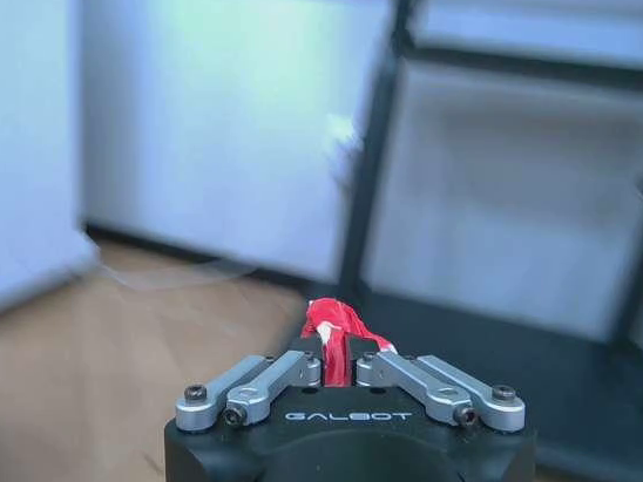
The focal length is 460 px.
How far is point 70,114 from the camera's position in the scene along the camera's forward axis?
89.8cm

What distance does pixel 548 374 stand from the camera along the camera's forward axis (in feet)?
2.656

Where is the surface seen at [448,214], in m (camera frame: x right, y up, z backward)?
(0.279, 0.059, -1.016)

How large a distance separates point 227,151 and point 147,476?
74.8cm

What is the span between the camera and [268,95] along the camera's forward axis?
1.056 m

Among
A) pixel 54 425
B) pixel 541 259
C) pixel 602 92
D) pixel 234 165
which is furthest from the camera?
pixel 234 165

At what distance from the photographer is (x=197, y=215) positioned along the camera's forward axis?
3.906 ft

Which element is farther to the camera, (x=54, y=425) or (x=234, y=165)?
(x=234, y=165)

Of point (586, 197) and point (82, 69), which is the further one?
point (82, 69)

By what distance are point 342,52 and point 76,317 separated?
78.6 centimetres

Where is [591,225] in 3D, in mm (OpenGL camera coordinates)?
(551, 31, -945)

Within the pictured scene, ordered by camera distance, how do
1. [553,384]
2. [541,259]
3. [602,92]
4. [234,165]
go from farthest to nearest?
[234,165], [541,259], [602,92], [553,384]

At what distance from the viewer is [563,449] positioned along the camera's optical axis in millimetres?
631

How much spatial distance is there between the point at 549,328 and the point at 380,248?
40.1 cm

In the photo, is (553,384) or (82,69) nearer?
(553,384)

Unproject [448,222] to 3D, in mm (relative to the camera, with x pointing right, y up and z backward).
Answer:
(280, 41, -1021)

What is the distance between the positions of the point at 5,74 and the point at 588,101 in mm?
1046

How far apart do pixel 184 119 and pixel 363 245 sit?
62.9 centimetres

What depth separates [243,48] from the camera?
1.043 meters

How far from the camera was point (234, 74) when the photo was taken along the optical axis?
1.065 metres

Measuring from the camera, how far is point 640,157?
0.890 m

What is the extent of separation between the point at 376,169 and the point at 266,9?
0.516m

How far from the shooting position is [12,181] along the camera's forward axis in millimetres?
799
